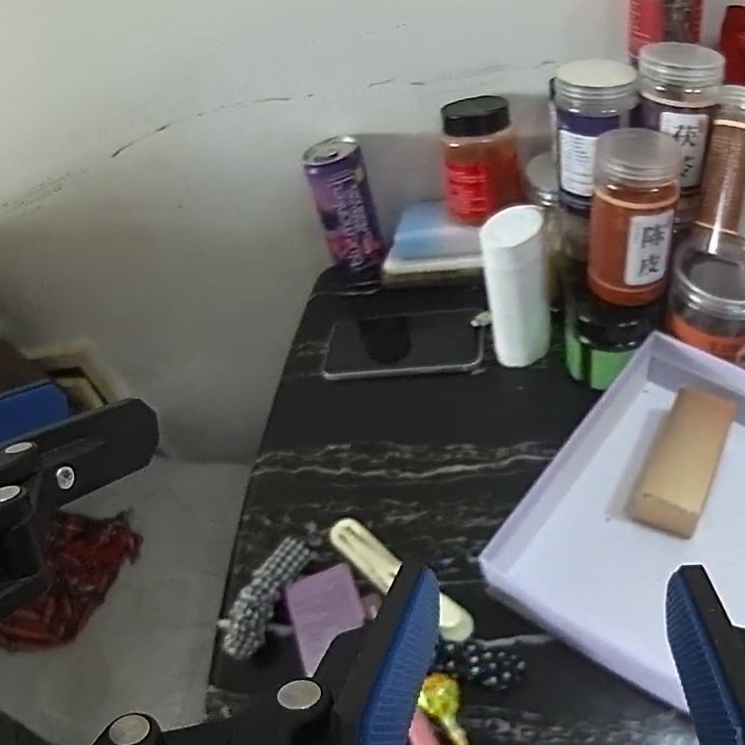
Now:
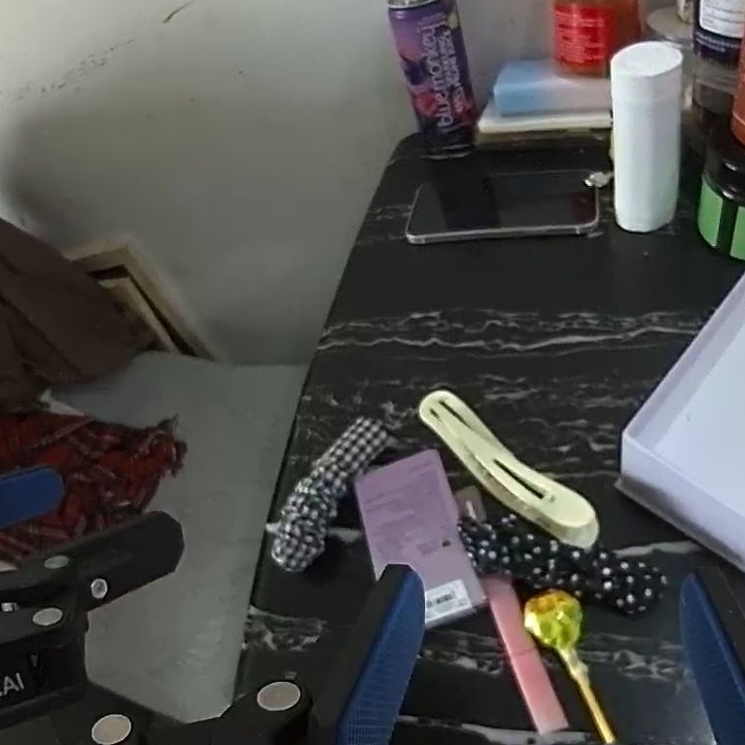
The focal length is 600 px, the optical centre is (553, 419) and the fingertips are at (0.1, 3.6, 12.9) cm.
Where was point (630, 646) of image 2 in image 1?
[499, 715]
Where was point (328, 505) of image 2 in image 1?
[266, 608]
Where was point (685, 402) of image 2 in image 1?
[543, 520]
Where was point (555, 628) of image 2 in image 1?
[437, 702]
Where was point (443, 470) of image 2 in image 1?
[353, 580]
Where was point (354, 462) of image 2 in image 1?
[284, 574]
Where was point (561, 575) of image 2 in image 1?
[440, 662]
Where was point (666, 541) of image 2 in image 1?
[526, 634]
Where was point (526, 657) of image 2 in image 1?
[418, 723]
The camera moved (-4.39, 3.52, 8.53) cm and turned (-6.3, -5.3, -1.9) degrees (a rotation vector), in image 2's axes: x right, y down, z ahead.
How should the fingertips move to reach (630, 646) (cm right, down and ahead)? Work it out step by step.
In image 1: (499, 715)
Lens distortion: too large to triangulate
Estimated depth ≈ 27.3 cm
Right of the camera ≈ 3.7 cm
Down from the camera ≈ 10.9 cm
From the fingertips = (right, down, depth) - fingertips = (3.7, 10.9, 27.3) - (0.1, 3.6, 12.9) = (3.6, 7.3, 14.4) cm
Would closing now pinch that exact spot? no
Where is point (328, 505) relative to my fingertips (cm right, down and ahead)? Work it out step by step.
In image 1: (266, 608)
Lens distortion: too large to triangulate
Estimated depth ≈ 29.9 cm
Right of the camera ≈ -11.9 cm
Down from the camera ≈ 4.5 cm
From the fingertips = (right, down, depth) - fingertips = (-11.9, 4.5, 29.9) - (0.1, 3.6, 12.9) = (-12.0, 0.9, 17.0) cm
Would closing now pinch that exact spot? no
